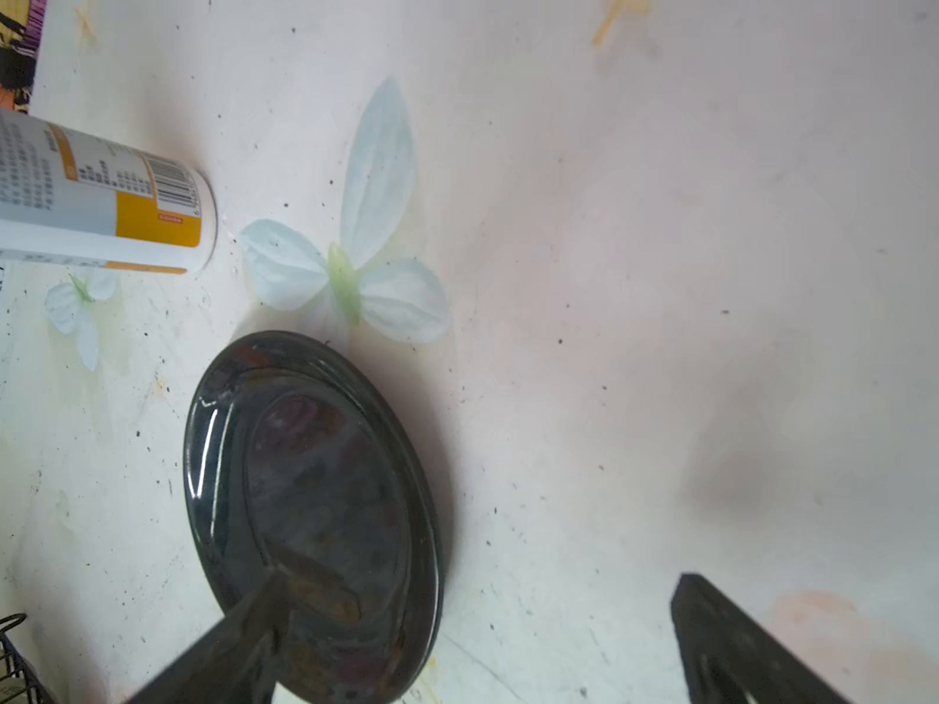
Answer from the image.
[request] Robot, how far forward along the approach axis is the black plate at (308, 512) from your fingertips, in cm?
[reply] 7.0 centimeters.
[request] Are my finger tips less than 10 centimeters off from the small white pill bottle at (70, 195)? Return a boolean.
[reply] False
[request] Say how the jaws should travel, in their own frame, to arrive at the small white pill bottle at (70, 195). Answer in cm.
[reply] Left by 14.9 centimeters; up by 7.7 centimeters; forward by 9.7 centimeters.
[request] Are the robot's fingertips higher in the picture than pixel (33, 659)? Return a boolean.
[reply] True.
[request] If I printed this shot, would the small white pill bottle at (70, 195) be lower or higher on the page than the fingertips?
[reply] Higher.
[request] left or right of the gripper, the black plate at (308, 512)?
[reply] Left.
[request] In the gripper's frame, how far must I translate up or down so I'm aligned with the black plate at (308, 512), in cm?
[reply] Down by 4.4 centimeters.
